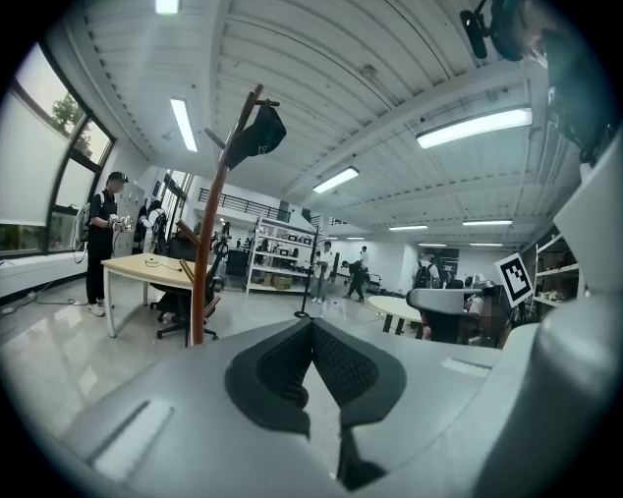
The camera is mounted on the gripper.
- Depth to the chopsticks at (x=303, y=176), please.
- I can't spot any chopsticks.
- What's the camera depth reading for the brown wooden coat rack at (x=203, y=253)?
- 0.34 m
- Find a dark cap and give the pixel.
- (x=256, y=133)
